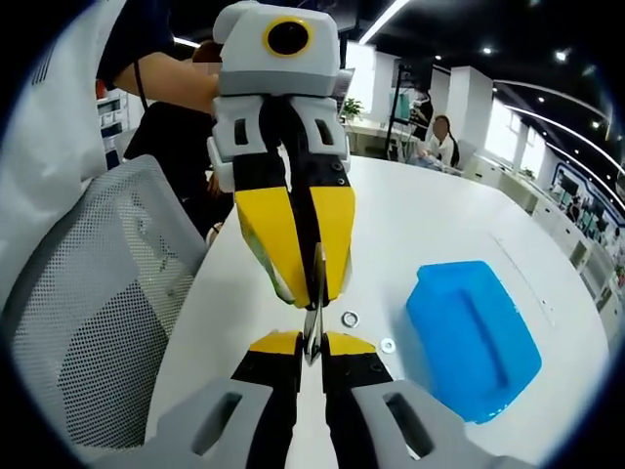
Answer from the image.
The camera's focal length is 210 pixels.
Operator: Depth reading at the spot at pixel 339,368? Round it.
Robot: 7 cm.
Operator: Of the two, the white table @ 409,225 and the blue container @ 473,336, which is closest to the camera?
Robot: The blue container.
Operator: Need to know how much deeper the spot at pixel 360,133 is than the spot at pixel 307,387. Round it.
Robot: 187 cm.
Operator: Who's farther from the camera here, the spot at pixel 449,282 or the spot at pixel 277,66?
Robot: The spot at pixel 449,282.
